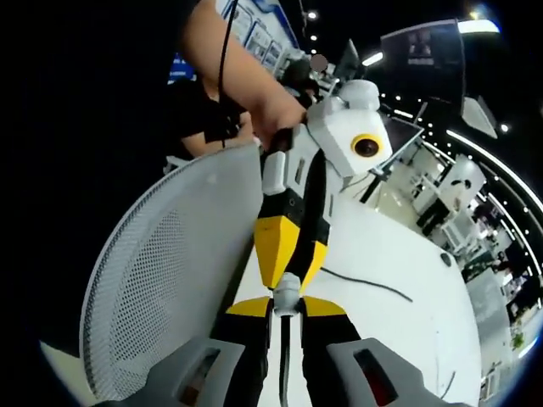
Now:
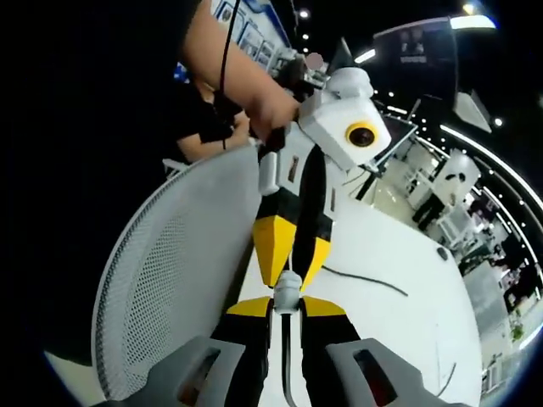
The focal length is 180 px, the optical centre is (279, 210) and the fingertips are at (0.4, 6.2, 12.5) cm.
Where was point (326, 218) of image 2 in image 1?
[324, 222]
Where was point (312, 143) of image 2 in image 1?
[317, 147]
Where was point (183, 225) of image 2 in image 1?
[181, 220]
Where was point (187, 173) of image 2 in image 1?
[185, 169]
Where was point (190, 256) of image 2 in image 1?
[187, 253]
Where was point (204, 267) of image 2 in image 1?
[201, 265]
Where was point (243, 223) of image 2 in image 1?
[242, 221]
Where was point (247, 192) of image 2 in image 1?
[247, 191]
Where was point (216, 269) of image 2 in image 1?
[214, 267]
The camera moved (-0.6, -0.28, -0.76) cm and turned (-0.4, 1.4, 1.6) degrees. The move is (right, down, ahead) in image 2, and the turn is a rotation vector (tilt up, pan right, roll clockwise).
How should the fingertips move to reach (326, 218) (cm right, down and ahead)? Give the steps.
Same point in image 1: (324, 222)
Lens distortion: small
Without the rotation = (324, 222) rotated by (0.4, -1.4, -1.6) degrees = (320, 219)
Disparity in x = 320 - 326 = -6 px, too small to triangulate
Depth ≈ 15.5 cm
Right of the camera = (x - centre x) · depth / focal length = (326 - 279) · 15.5 / 180 = 4.0 cm
Down from the camera = (y - centre y) · depth / focal length = (218 - 210) · 15.5 / 180 = 0.7 cm
From the fingertips = (right, down, depth) - fingertips = (4.0, 0.7, 15.5) - (0.4, 6.2, 12.5) = (3.6, -5.5, 3.0) cm
Would the fingertips close on that exact spot? no
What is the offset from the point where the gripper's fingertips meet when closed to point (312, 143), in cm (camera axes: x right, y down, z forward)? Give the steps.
Same point in image 1: (317, 147)
Lens distortion: small
Without the rotation = (317, 147) rotated by (0.4, -1.4, -1.6) degrees = (311, 145)
Disparity in y = 145 - 143 = 2 px, too small to triangulate
Depth ≈ 15.2 cm
Right of the camera ≈ 3.0 cm
Down from the camera ≈ -6.0 cm
From the fingertips = (right, down, depth) - fingertips = (3.0, -6.0, 15.2) - (0.4, 6.2, 12.5) = (2.6, -12.2, 2.7) cm
Would the fingertips close on that exact spot? no
